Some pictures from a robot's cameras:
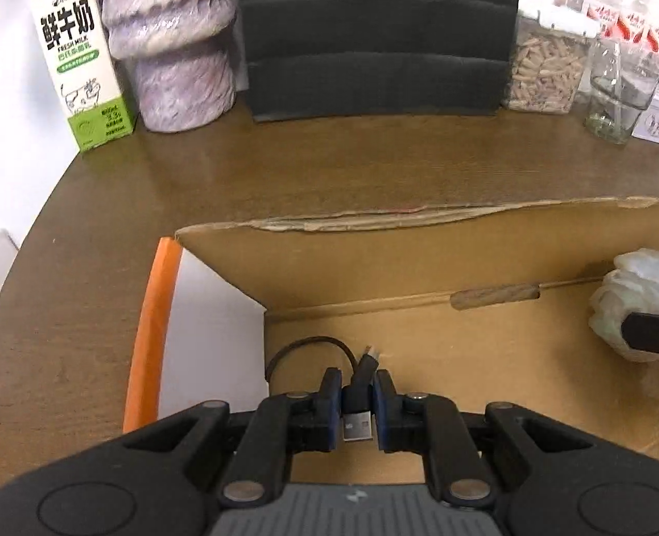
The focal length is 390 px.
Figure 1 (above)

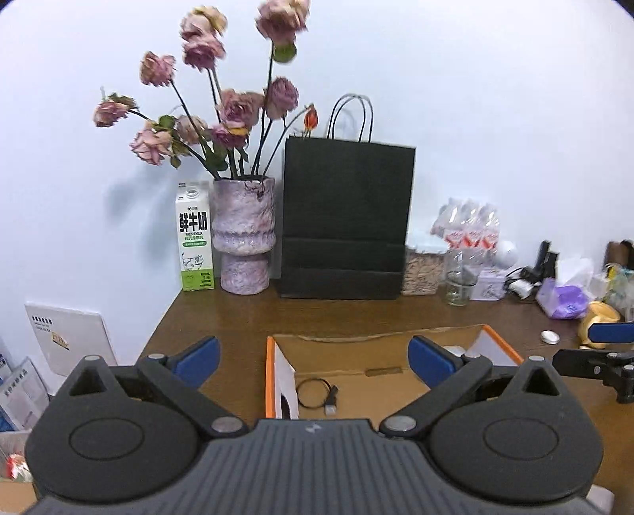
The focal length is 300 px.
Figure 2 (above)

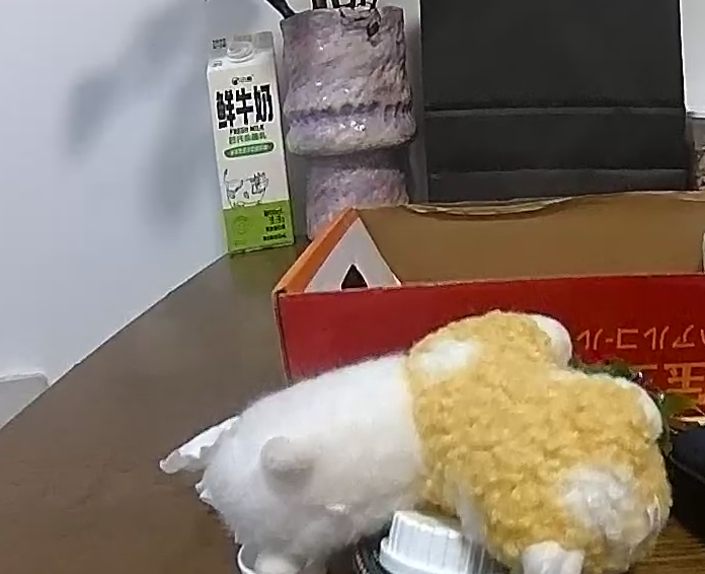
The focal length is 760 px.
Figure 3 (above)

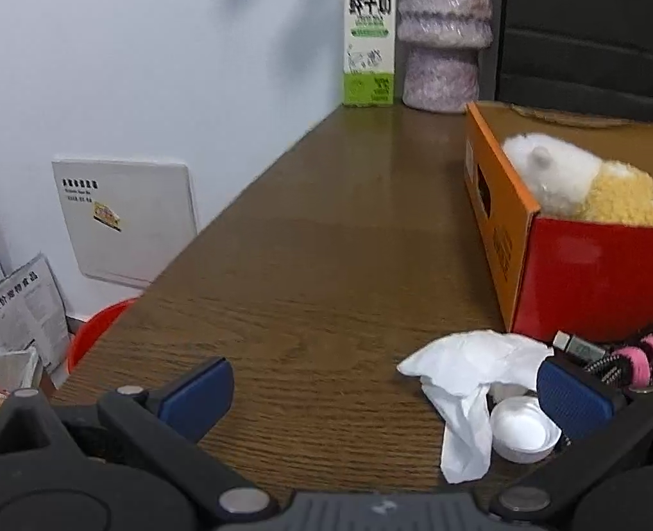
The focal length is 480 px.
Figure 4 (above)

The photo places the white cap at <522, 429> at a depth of 17 cm.
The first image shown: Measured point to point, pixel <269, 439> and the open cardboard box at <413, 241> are 12 cm apart.
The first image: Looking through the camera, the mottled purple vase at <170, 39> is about 28 cm away.
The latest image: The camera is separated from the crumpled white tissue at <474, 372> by 18 cm.
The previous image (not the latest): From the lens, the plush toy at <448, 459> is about 20 cm away.
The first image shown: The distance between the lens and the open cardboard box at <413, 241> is 18 cm.
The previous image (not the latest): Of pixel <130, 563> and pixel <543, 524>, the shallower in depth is pixel <543, 524>.
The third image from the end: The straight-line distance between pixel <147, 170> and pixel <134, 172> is 4 cm.
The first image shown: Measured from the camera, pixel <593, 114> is 35 cm away.
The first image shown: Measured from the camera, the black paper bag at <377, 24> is 30 cm away.
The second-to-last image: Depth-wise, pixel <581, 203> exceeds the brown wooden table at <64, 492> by 17 cm.
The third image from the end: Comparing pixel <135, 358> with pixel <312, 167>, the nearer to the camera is pixel <312, 167>.
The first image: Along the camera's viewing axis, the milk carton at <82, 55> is 30 cm out.
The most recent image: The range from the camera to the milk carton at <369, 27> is 61 cm.
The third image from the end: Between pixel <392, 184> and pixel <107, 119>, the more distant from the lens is pixel <392, 184>.
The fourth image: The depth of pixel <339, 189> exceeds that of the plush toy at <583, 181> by 14 cm.
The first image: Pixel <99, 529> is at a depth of 4 cm.
